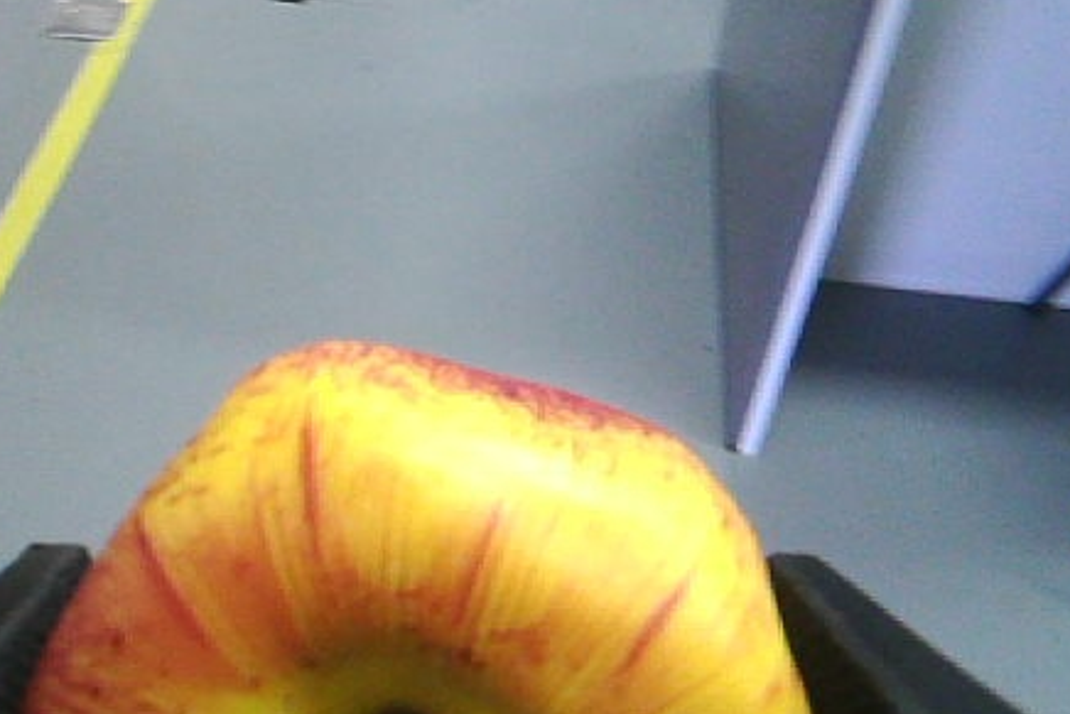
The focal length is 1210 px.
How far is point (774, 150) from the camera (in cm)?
139.7
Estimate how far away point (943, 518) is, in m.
1.42
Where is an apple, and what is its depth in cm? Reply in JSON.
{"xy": [418, 678], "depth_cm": 10.3}
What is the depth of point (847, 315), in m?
1.64
